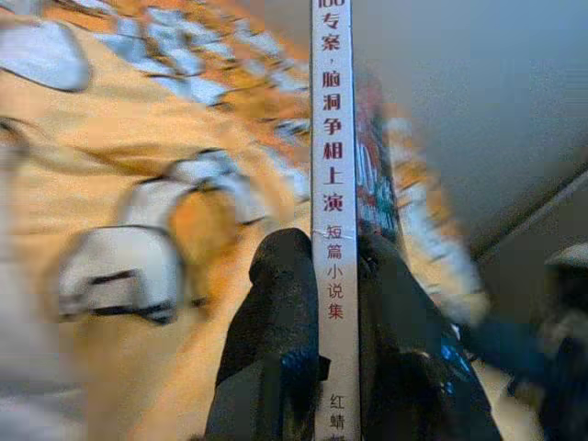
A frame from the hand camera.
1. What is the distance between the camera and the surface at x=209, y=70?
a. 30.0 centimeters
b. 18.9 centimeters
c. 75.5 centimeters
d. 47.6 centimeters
c
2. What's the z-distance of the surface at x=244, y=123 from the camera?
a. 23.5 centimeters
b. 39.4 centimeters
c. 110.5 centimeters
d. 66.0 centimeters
d
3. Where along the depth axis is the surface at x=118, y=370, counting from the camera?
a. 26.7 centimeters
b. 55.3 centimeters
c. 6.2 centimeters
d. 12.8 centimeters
a
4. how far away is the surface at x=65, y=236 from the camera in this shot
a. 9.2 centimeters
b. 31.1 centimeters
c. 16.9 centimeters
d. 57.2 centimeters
b
